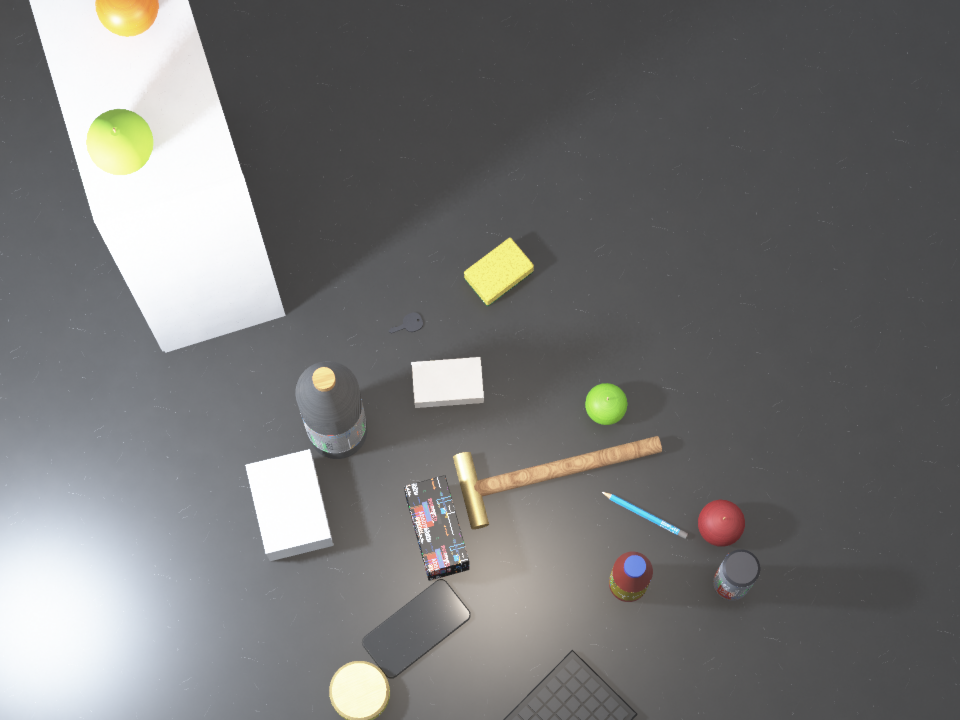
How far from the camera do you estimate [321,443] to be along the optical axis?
3.23 metres

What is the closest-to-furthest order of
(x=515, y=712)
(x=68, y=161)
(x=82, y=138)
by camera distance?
(x=82, y=138), (x=515, y=712), (x=68, y=161)

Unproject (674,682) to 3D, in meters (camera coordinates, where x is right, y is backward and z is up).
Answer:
(0.278, -3.239, -0.462)

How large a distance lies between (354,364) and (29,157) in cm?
59.5

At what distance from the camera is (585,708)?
3.22m

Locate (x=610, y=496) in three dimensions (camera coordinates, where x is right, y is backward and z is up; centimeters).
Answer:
(19.0, -329.9, -19.9)

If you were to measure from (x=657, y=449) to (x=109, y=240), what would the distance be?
90.6 centimetres

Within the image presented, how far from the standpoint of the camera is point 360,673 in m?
3.21

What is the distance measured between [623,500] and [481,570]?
0.23 m

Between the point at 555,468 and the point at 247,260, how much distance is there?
560 millimetres

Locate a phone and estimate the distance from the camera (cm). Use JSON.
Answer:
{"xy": [416, 628], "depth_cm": 325.0}

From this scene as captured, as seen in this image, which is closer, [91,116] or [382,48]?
[91,116]

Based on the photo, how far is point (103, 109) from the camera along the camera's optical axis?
2802 millimetres

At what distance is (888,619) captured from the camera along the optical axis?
10.704 feet

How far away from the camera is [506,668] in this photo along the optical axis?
3244 millimetres

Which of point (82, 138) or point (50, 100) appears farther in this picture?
point (50, 100)

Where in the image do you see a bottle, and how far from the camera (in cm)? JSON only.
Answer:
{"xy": [630, 576], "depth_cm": 313.5}

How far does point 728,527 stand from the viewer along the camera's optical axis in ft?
10.61

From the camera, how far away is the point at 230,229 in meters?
2.94
